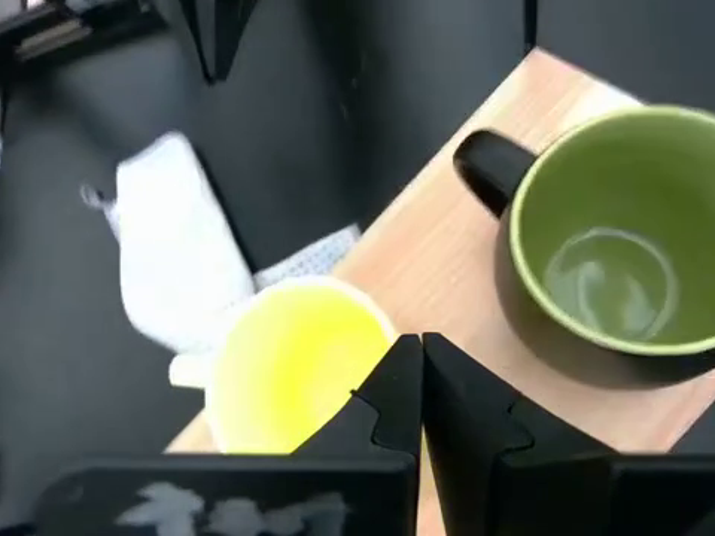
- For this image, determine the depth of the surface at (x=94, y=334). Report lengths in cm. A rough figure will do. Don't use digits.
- forty-one centimetres
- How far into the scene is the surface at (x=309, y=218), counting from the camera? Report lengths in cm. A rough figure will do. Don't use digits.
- thirty-seven centimetres
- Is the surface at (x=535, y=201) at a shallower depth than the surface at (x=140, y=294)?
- yes
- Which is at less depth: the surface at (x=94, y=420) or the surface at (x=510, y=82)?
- the surface at (x=510, y=82)
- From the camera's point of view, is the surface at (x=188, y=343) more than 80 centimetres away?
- no
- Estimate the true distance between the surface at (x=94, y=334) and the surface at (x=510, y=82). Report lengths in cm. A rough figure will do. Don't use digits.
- thirty-eight centimetres
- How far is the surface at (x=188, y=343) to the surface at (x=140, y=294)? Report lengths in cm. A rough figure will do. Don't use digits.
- seven centimetres
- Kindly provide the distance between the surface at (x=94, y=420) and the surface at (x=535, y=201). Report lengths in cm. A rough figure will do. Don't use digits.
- thirty-seven centimetres
